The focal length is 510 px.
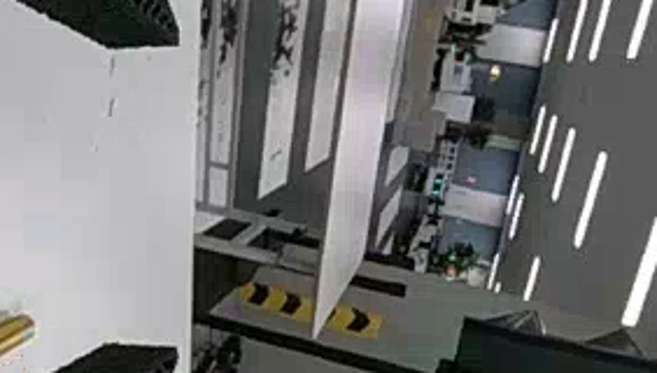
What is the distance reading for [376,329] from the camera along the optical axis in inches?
104.96

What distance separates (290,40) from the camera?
8.998 ft

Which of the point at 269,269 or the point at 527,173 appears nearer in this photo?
the point at 269,269

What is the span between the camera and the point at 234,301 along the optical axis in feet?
9.272

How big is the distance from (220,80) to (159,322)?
1.648 m

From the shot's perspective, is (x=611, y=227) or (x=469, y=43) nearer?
(x=611, y=227)

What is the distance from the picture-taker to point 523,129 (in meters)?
13.405

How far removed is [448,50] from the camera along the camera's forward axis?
8955mm

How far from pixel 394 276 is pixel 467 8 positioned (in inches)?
280.29

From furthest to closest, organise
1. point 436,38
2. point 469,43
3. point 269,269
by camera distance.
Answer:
point 469,43
point 436,38
point 269,269

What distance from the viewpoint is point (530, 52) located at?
42.903ft

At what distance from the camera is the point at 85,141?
440mm

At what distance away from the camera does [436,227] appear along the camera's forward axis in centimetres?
1243.8

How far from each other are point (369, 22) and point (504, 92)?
43.293ft

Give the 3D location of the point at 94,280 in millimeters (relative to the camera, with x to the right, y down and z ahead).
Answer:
(-217, 88, 486)

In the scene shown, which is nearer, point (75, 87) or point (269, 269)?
point (75, 87)

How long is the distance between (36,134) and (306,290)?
249.3 cm

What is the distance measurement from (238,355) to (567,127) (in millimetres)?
7691

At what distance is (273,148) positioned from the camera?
2864 millimetres

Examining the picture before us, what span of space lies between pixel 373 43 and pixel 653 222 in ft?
12.646

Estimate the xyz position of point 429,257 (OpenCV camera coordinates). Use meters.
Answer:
(2.354, 1.640, 11.481)

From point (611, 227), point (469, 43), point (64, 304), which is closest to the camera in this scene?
point (64, 304)

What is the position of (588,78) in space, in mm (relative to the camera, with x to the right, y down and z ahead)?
(4215, -1761, 7880)
